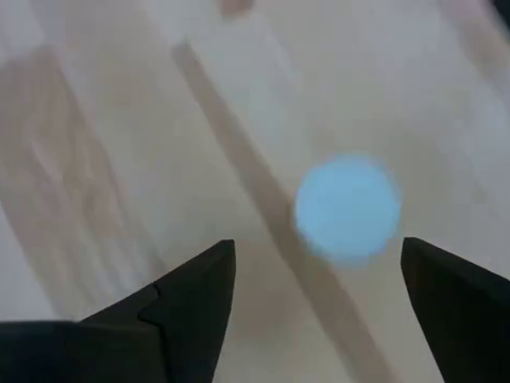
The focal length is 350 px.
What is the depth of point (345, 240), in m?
0.09
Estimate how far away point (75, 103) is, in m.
0.15
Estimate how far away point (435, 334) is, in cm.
8.8
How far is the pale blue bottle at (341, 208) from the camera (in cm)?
9.0
